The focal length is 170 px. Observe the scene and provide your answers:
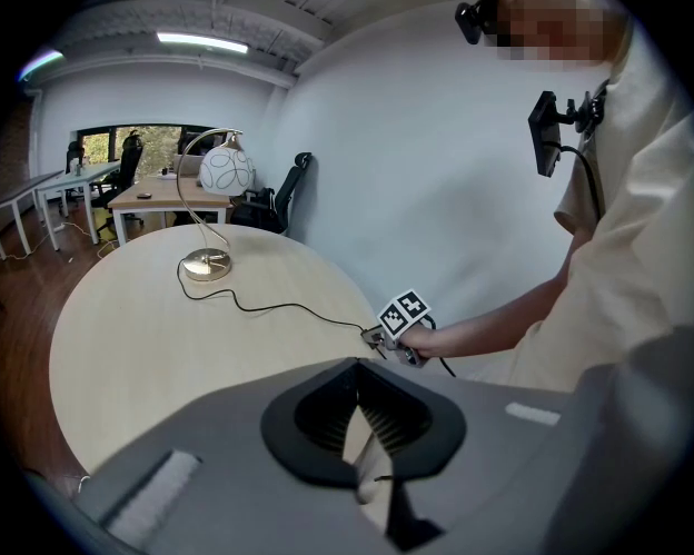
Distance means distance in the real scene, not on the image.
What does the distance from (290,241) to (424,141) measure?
0.853 m

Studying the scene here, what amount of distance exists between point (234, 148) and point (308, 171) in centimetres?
138.9

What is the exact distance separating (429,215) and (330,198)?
0.801 metres

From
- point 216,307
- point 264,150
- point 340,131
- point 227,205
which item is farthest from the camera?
point 264,150

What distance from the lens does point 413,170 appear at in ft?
2.465

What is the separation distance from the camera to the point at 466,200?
0.595 meters

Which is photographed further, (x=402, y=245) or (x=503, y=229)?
(x=402, y=245)

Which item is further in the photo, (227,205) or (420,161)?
(227,205)

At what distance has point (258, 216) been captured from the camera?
1342 millimetres

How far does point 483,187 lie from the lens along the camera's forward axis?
53.3 cm

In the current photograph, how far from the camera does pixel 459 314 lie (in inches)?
25.92

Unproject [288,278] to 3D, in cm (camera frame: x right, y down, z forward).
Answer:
(-20.2, 0.4, 56.5)

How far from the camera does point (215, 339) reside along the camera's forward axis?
11.95 inches

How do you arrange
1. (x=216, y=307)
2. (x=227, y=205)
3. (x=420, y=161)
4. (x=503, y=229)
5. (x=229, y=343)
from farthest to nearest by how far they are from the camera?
(x=227, y=205), (x=420, y=161), (x=503, y=229), (x=216, y=307), (x=229, y=343)

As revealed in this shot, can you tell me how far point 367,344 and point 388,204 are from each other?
0.757m

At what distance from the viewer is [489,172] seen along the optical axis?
19.66 inches

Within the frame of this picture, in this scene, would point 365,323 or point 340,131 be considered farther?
point 340,131

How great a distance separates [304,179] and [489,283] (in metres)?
1.723

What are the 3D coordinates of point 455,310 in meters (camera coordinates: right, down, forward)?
(0.489, 0.150, 0.671)

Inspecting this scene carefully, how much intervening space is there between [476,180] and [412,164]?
0.344 m

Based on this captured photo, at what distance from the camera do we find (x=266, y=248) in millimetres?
661

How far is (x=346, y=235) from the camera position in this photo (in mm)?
1152

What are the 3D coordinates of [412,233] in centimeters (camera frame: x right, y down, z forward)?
(32.8, -22.6, 80.4)
